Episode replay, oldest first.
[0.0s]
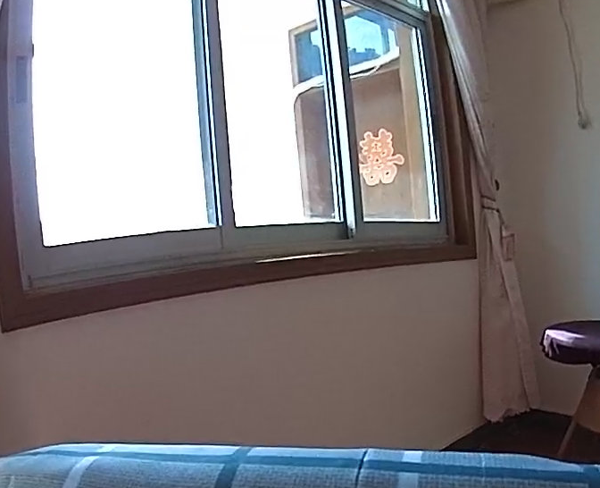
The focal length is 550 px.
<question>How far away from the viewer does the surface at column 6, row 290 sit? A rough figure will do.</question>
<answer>Approximately 1.0 m.</answer>
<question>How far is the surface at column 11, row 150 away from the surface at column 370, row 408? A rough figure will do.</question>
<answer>1.3 m or so.</answer>
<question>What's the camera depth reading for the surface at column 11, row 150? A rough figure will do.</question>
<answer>Depth: 1.0 m.</answer>
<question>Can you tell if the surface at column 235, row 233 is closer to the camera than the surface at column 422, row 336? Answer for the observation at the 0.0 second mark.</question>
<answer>yes</answer>
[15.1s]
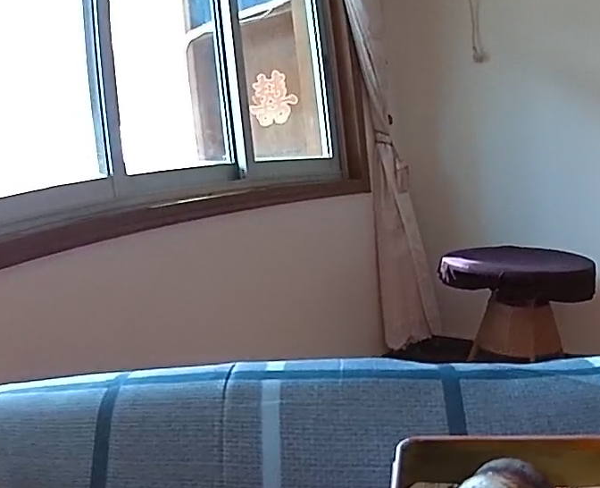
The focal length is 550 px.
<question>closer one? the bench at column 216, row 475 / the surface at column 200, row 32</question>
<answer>The bench at column 216, row 475 is closer.</answer>
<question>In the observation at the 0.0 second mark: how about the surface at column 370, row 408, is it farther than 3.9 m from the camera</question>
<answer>no</answer>
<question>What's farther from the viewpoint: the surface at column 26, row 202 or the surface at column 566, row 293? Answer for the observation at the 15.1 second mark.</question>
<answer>The surface at column 566, row 293 lies farther out.</answer>
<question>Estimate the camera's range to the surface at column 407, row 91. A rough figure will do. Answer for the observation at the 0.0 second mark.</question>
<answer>Close to 2.2 m.</answer>
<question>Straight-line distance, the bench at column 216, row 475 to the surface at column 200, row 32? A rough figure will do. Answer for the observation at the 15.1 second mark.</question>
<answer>My estimate is 1.7 m.</answer>
